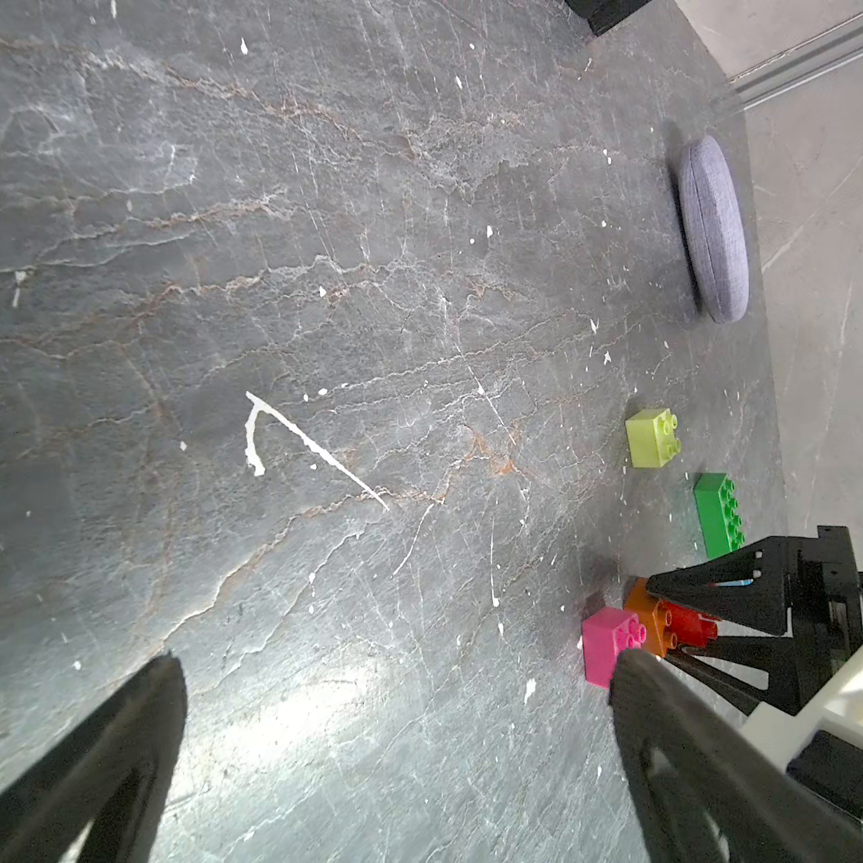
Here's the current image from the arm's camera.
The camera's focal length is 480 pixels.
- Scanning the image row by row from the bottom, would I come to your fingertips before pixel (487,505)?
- Yes.
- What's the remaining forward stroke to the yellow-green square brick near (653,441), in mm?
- That'd be 220 millimetres.
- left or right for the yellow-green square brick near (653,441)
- Right.
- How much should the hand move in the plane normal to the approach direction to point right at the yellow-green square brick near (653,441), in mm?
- Move the gripper 171 millimetres right and 75 millimetres down.
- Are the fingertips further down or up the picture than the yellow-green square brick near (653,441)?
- In the picture, the fingertips appear further down.
